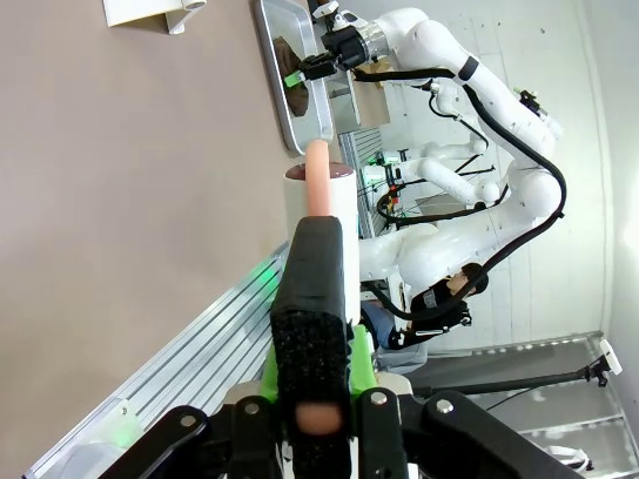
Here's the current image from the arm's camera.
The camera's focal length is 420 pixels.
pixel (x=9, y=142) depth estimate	11 in.
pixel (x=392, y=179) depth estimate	95 in.
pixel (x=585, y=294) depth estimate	148 in.
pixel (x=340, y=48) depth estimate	30 in.
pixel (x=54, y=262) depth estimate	12 in.
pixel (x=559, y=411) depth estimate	131 in.
